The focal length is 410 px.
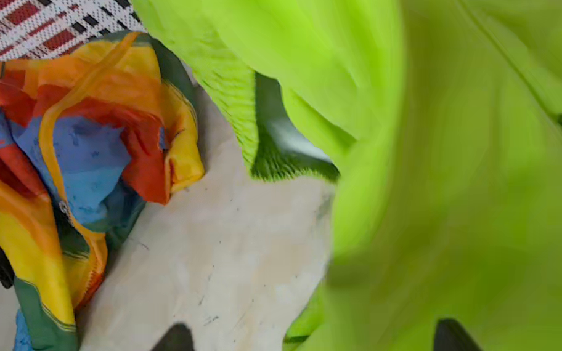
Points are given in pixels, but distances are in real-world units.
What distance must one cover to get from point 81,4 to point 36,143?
1.266 feet

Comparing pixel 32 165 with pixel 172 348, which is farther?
pixel 32 165

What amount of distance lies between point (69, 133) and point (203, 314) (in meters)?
0.20

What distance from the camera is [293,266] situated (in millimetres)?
375

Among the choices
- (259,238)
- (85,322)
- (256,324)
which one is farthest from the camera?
(85,322)

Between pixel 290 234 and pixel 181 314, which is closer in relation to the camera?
pixel 290 234

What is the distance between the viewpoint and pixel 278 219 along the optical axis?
40.5 cm

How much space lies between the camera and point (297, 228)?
38.8cm

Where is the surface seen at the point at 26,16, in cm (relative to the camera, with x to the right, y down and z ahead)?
(-43.8, -26.2, 73.0)

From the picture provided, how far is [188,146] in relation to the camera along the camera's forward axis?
0.48m

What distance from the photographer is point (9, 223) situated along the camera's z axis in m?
0.46

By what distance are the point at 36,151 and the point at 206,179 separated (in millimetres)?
166

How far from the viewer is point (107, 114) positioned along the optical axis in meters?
0.44

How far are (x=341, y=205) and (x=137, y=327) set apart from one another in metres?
0.37

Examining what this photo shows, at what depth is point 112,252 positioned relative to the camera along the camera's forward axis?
520 mm

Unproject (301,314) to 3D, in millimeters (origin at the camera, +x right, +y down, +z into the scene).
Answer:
(18, 100, 344)

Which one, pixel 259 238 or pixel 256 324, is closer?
pixel 256 324

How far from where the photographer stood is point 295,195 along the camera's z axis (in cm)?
40.6

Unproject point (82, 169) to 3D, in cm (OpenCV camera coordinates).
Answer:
(-18.3, -0.8, 40.7)

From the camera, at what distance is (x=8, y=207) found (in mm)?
437

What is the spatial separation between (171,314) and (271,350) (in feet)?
0.40

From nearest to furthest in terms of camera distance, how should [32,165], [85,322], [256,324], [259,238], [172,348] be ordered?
1. [172,348]
2. [256,324]
3. [259,238]
4. [32,165]
5. [85,322]

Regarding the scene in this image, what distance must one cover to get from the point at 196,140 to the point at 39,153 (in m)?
0.15
